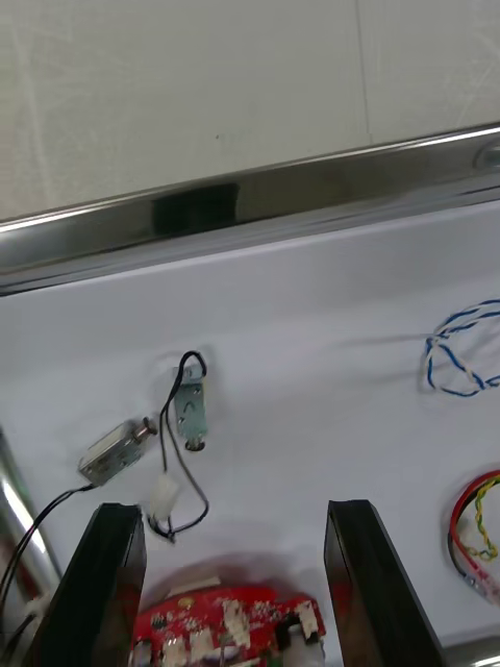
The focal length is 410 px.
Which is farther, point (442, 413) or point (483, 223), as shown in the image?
point (442, 413)

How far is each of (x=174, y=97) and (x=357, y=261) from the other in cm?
7.4

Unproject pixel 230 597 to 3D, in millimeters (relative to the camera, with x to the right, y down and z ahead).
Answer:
(-4, 103, 152)

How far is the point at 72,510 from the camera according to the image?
150 mm

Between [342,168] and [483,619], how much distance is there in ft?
0.739

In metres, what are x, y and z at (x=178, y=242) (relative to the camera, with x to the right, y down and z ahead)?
(-0.015, -0.020, 0.101)

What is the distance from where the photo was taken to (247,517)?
0.160 meters

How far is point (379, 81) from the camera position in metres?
0.120

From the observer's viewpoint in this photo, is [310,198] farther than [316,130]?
No

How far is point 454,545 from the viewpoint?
17.6 cm

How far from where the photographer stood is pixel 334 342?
0.464 feet

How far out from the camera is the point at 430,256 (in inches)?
5.35

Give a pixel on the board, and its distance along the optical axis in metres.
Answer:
(209,631), 0.159 metres

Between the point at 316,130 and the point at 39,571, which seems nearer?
the point at 316,130

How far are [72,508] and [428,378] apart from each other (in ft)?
0.458

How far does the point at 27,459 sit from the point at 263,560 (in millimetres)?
101

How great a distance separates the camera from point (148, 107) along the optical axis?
11.4cm

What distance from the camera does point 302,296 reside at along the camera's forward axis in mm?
135
